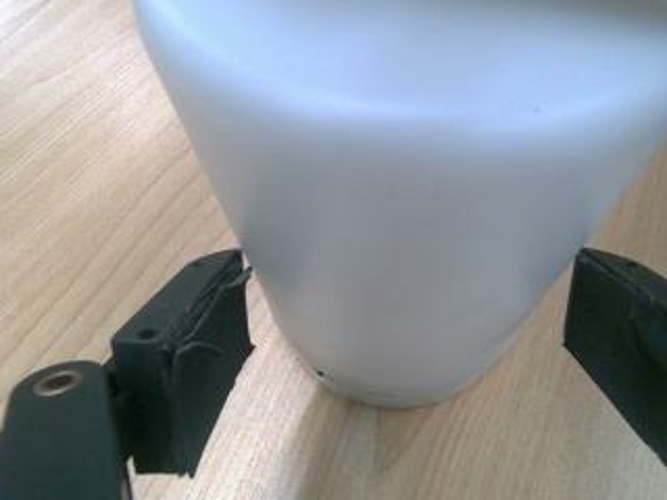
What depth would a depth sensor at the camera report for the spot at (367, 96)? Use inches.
approx. 1.8 inches
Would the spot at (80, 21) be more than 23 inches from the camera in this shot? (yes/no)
no
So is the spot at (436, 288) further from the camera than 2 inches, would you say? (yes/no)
yes
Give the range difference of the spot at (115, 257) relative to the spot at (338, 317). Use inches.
approx. 3.5 inches
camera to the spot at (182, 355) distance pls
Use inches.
approx. 2.8 inches
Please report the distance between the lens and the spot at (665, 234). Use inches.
approx. 6.8 inches
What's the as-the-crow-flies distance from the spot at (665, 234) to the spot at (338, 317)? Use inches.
approx. 6.1 inches
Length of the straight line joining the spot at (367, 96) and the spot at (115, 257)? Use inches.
approx. 6.5 inches
